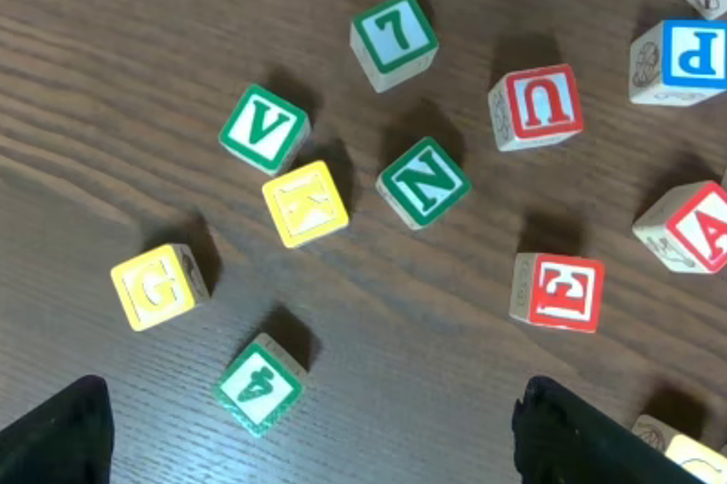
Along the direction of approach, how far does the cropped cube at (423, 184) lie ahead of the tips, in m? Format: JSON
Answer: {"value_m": 0.162}
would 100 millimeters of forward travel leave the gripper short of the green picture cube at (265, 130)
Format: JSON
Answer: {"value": true}
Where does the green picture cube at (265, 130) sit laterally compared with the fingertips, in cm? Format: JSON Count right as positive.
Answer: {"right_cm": -1.9}
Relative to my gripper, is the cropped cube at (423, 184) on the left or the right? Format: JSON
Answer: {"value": "right"}
